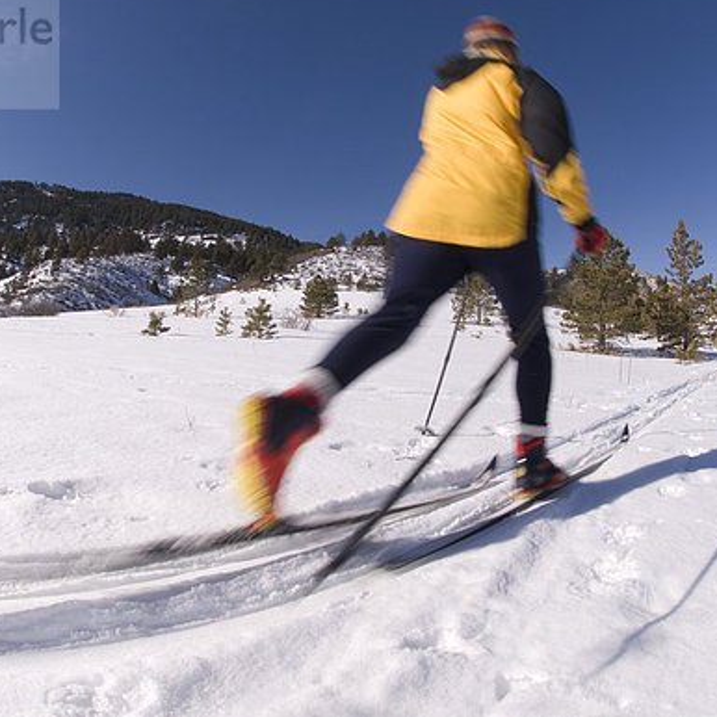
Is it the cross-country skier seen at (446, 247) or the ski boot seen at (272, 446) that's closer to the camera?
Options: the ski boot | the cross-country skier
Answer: the ski boot
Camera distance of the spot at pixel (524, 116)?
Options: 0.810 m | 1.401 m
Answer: 1.401 m
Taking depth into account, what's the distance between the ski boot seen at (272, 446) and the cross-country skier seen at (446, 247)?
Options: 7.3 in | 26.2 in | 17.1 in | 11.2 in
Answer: 26.2 in
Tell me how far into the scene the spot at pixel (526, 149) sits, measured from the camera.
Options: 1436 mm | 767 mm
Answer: 1436 mm
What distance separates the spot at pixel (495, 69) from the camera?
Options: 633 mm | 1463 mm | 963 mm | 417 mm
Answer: 1463 mm
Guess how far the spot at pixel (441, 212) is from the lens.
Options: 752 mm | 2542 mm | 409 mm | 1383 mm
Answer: 1383 mm
